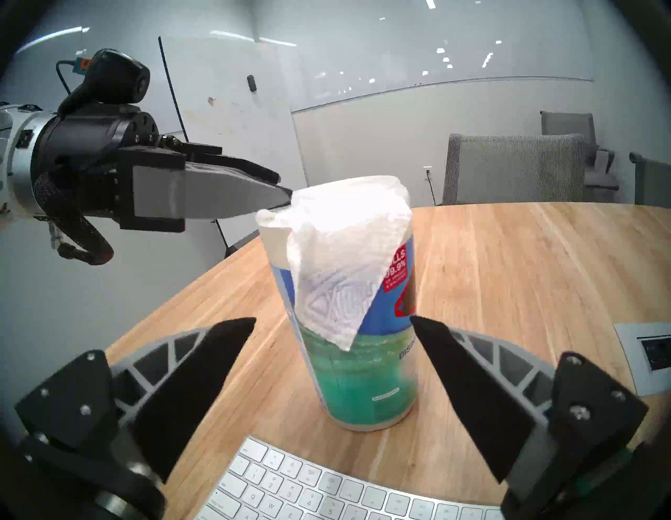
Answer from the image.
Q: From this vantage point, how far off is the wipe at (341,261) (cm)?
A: 12.7 cm.
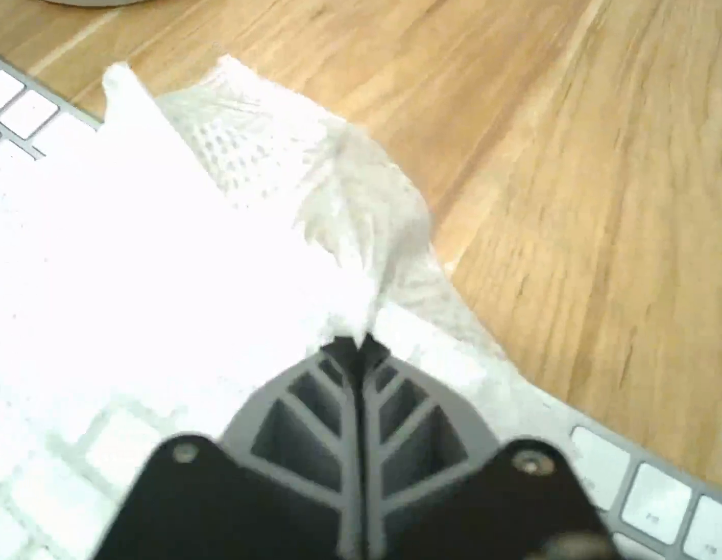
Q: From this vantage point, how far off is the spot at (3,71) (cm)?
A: 15.4 cm.
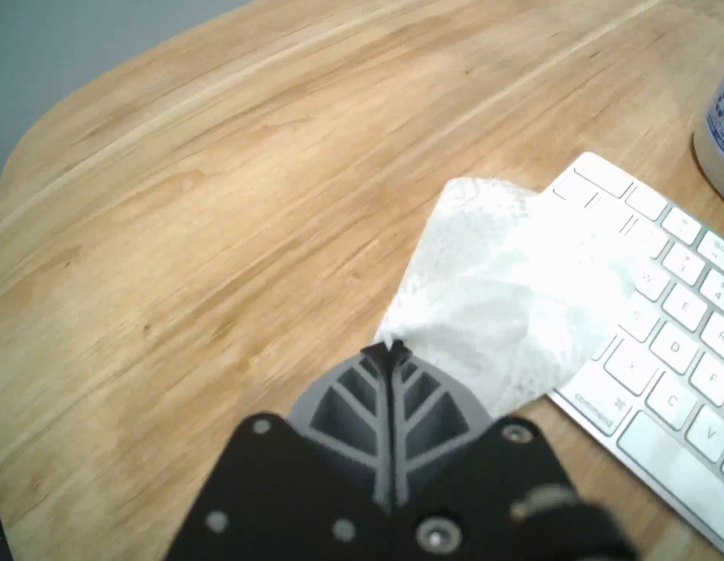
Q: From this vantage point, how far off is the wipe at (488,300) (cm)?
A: 13.4 cm.
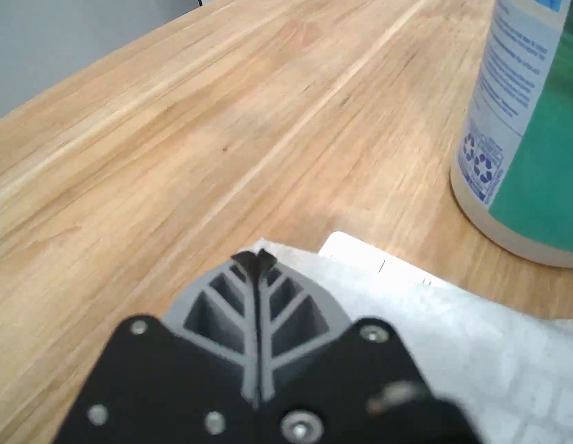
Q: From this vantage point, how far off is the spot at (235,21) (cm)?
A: 39.9 cm.
